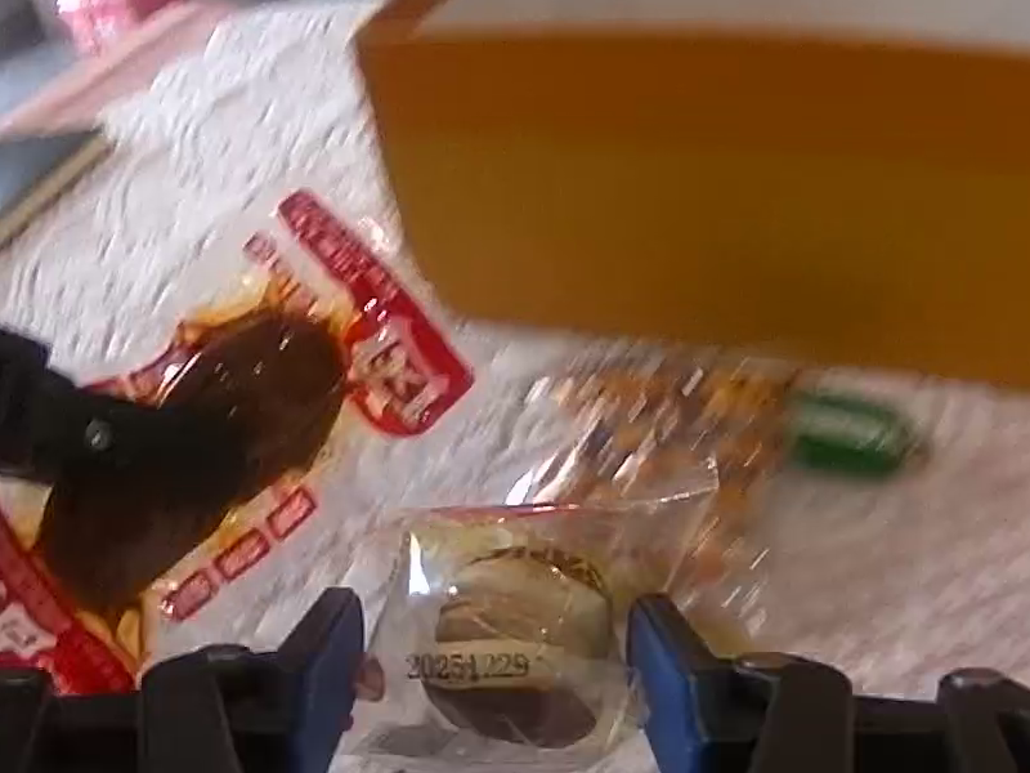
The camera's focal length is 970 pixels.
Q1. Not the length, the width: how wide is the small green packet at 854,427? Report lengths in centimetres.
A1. 2.5 centimetres

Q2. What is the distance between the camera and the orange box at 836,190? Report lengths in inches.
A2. 10.3 inches

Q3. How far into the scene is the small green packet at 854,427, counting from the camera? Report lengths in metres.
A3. 0.262 metres

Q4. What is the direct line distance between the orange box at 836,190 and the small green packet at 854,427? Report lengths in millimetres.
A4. 68 millimetres

